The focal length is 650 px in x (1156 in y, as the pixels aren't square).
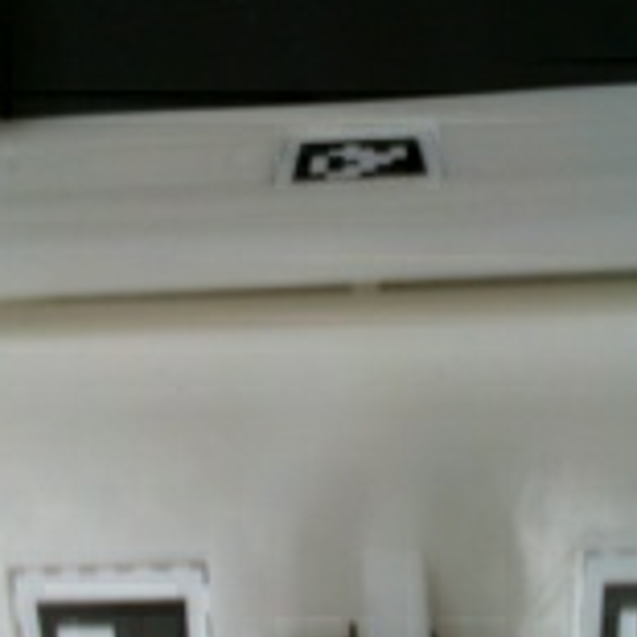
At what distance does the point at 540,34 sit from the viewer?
0.124 m

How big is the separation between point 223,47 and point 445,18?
0.141ft

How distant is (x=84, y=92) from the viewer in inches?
5.15

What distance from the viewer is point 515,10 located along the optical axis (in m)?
0.124

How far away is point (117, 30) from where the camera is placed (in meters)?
0.128

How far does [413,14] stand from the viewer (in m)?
0.125

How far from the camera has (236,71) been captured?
0.129m

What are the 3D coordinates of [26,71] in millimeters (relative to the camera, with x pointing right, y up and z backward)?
(-57, 27, -131)

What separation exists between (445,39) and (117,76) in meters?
0.064

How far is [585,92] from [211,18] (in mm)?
72

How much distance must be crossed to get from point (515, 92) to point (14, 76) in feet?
0.321

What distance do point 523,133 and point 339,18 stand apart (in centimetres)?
3.8

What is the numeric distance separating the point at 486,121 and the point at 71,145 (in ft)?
0.273

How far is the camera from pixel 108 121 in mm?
130

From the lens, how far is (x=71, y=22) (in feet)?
0.422

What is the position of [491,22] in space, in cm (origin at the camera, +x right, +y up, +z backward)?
(3.3, 3.2, -12.4)

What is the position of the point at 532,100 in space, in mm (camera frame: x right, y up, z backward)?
(41, 24, -124)

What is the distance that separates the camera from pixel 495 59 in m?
0.125
